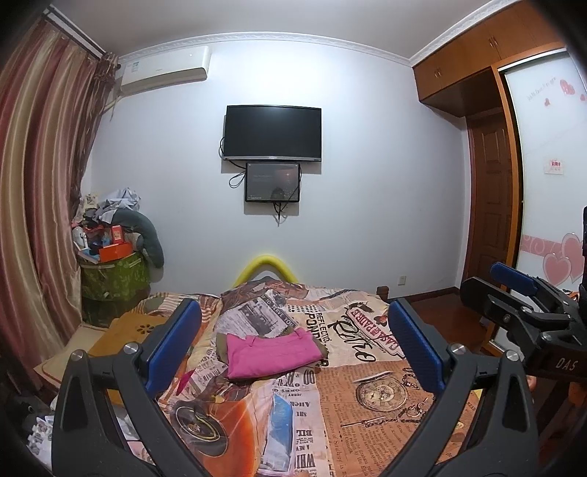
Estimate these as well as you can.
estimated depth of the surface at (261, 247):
1.71 m.
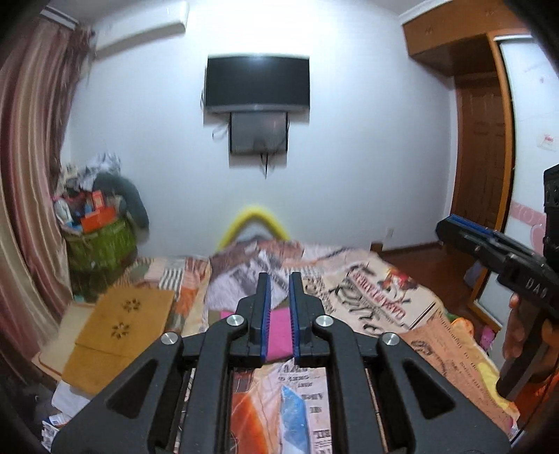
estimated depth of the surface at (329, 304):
0.64 m.
